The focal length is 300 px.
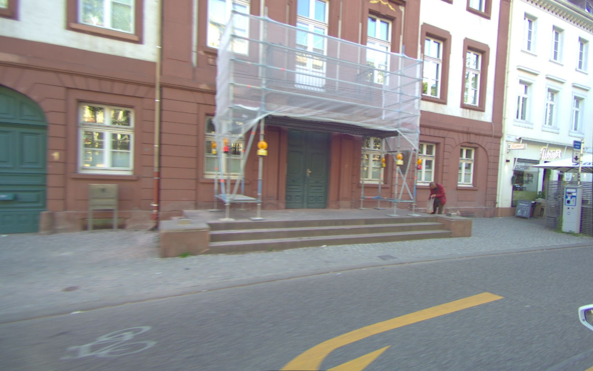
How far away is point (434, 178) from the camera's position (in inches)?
496

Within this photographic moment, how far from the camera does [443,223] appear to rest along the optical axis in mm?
9097

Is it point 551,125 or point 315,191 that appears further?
point 551,125

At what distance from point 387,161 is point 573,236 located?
243 inches

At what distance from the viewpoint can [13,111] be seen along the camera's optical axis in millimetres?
6871

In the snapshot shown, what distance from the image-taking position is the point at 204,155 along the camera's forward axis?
8598 millimetres

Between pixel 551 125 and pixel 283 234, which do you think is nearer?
pixel 283 234

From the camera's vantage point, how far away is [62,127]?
23.2ft

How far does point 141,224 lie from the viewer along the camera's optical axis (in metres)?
7.87

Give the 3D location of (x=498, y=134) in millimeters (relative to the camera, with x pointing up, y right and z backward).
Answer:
(2361, 9160, -13921)

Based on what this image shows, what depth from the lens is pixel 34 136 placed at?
7060 mm

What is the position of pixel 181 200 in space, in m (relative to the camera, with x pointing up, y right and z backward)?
(-0.32, -3.11, -8.09)

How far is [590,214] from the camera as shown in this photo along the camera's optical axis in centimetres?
1053

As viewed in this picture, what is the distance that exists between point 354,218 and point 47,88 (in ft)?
25.7

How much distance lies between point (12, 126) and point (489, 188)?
16977mm

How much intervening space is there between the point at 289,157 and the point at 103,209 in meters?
5.16

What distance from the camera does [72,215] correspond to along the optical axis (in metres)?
7.22

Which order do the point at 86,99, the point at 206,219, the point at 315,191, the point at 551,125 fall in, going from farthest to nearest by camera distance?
the point at 551,125
the point at 315,191
the point at 86,99
the point at 206,219

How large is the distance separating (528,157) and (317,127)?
12.4m

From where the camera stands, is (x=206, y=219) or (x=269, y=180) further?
(x=269, y=180)

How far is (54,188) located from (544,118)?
2096 centimetres

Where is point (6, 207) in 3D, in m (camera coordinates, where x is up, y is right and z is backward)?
(-0.42, -6.61, -6.89)

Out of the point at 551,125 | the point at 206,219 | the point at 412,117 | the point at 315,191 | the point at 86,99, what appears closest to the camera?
the point at 206,219
